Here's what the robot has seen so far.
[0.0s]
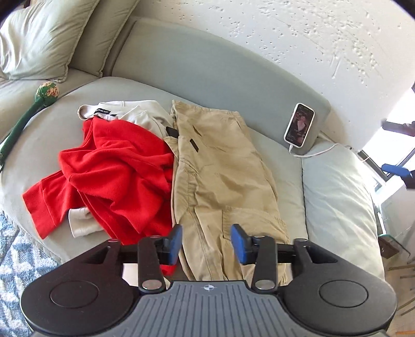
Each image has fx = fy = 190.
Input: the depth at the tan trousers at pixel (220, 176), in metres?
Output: 0.398 m
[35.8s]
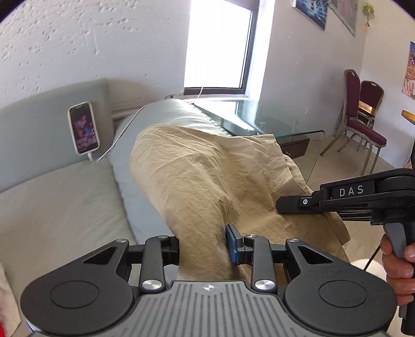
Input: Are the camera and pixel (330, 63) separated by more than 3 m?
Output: no
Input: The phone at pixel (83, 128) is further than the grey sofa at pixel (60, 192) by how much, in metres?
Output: 0.105 m
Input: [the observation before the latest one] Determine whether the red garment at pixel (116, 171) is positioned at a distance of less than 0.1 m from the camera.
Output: no
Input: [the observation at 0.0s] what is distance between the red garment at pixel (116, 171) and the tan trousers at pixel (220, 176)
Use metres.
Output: 0.211 m
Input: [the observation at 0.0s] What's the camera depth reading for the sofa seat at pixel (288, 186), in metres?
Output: 0.539 m
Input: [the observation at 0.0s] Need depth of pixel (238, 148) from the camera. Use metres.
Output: 0.518 m
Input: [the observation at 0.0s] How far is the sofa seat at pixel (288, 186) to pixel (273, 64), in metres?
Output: 0.473 m
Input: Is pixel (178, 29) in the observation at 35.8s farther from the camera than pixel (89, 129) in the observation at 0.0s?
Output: yes
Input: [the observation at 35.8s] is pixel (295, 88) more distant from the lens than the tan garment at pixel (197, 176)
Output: yes
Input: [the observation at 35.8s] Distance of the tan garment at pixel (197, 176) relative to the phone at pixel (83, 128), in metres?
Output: 0.537 m
